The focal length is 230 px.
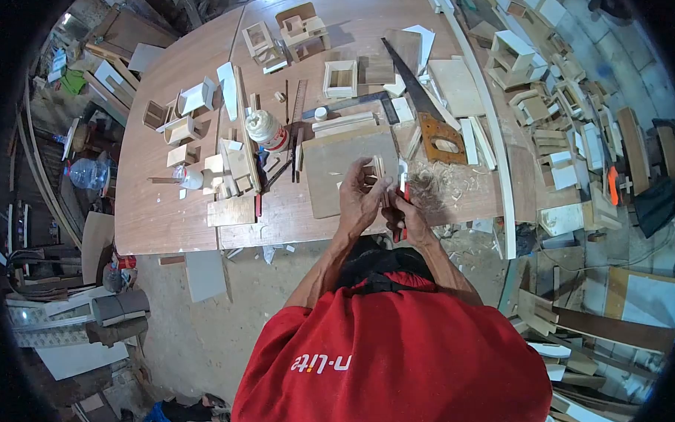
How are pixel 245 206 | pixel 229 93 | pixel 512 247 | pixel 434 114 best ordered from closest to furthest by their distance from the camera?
pixel 512 247 < pixel 434 114 < pixel 245 206 < pixel 229 93

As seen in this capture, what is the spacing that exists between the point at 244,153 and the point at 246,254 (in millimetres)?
998

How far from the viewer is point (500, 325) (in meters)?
0.246

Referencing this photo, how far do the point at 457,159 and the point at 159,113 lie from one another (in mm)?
1147

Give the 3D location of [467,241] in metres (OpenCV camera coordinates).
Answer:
(0.798, 0.185, 1.238)

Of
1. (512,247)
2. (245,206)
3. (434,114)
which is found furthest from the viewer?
(245,206)

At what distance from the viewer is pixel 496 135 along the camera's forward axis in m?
0.493

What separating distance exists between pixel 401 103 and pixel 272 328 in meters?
0.626

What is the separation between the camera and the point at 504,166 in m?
0.483

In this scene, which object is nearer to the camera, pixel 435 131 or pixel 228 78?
pixel 435 131

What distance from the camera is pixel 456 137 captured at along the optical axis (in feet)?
1.730

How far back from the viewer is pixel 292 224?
596mm

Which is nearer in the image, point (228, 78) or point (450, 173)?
point (450, 173)

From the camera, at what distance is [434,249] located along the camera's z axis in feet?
1.344

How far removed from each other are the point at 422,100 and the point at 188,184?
747mm

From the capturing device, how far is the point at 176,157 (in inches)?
24.38

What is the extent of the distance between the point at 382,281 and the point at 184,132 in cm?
77.6

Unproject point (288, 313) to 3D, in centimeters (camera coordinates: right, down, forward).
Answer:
(-8.9, 18.4, 37.6)

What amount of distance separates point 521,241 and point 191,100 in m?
1.940

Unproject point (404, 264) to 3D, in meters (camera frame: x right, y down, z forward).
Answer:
(0.142, 0.113, 0.462)

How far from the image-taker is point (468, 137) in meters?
0.532

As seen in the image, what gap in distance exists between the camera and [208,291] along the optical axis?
1.147 m

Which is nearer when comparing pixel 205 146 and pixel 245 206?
pixel 245 206
